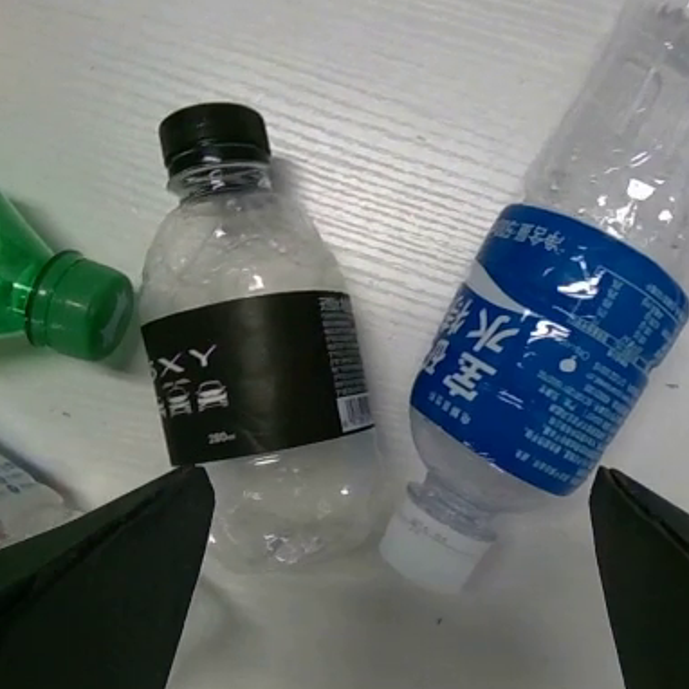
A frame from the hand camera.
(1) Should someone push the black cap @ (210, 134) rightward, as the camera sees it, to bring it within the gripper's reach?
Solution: Yes.
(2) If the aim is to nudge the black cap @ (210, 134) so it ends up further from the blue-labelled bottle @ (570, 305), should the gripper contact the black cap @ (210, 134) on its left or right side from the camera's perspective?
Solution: Right.
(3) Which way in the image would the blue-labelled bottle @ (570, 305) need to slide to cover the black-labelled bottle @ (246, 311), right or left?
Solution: Left.
